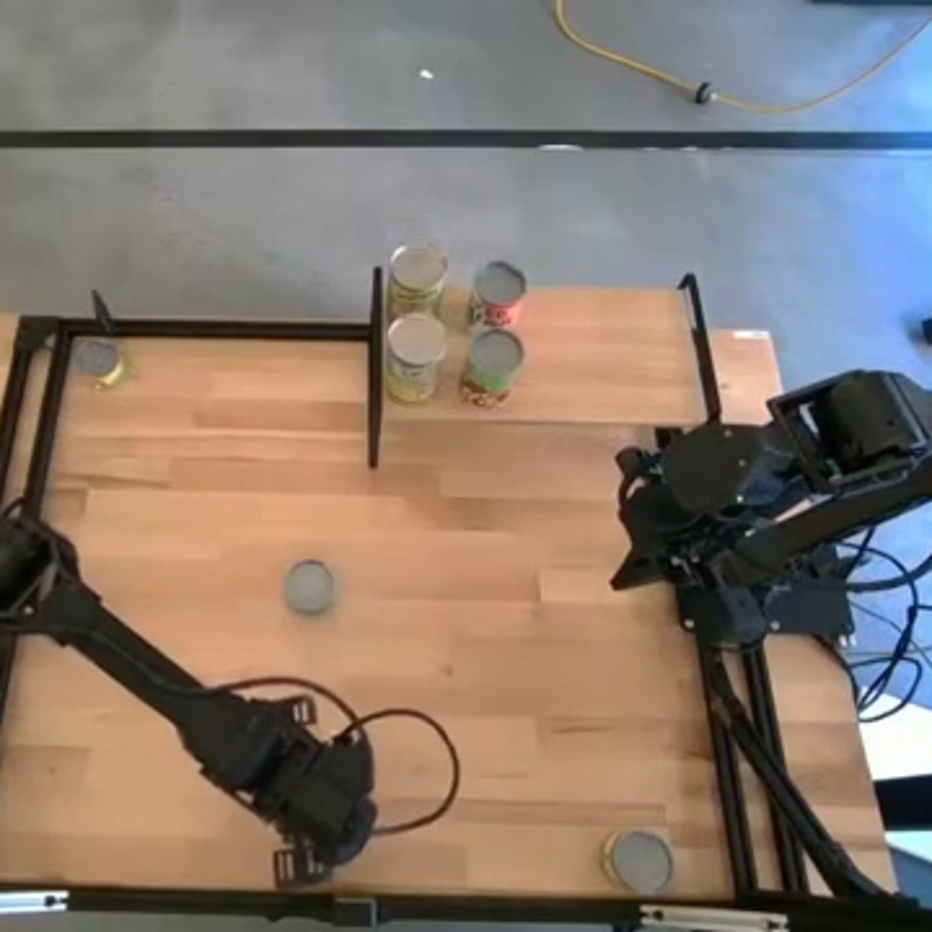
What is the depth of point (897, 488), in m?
0.79
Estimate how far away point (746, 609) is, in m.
0.65
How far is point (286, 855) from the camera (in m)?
0.79
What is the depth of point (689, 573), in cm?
68.2
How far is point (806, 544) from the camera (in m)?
0.86
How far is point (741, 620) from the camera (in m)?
0.64
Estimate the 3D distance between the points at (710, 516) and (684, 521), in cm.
2.5
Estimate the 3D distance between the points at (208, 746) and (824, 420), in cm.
52.8
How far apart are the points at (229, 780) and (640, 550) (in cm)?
37.6
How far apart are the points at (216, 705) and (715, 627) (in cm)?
40.0
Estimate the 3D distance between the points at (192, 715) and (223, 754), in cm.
4.0
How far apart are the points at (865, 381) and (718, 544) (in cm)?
16.4
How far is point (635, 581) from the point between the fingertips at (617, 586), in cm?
3.1
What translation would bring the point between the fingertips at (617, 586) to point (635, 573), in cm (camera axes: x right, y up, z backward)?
0.6, 1.6, 2.9
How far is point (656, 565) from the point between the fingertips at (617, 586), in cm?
7.0
